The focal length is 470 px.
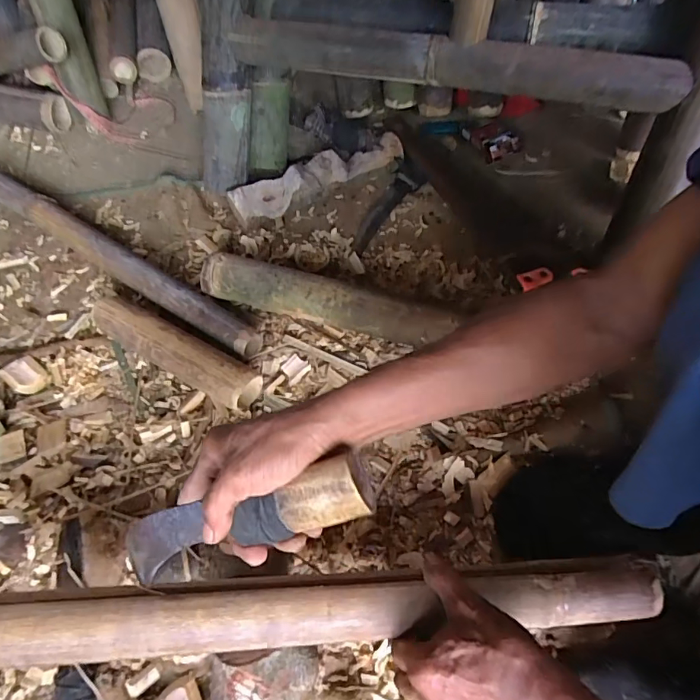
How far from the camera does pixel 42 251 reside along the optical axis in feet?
2.49

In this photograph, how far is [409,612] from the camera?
42.2cm

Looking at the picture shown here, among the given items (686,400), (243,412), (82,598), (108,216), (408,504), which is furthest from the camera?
(108,216)

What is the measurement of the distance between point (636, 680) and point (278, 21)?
2.808ft

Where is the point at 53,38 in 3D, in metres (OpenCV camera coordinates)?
(-0.481, -0.505, 0.738)

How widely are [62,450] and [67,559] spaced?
0.454 ft

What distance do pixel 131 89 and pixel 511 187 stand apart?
0.78 m

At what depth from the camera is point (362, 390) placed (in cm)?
35.2

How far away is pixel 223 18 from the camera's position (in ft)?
2.10

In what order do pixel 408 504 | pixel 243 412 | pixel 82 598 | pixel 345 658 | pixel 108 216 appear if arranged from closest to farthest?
pixel 82 598 < pixel 345 658 < pixel 408 504 < pixel 243 412 < pixel 108 216

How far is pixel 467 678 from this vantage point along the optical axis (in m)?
0.36

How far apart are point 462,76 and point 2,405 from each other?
0.73 meters

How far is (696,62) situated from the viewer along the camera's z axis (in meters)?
0.54

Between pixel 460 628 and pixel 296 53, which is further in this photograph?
pixel 296 53

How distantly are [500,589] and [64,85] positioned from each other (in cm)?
104.5

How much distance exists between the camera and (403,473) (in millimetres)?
563

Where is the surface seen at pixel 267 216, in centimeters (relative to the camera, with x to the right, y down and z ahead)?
(-13.6, -22.0, 76.6)

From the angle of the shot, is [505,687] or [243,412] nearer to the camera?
[505,687]

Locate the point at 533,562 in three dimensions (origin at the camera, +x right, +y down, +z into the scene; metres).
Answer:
(0.177, 0.206, 0.469)

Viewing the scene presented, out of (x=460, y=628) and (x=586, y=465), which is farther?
(x=586, y=465)

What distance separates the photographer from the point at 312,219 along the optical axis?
0.77 m

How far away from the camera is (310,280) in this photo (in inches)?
25.04

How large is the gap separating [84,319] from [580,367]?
0.66 m
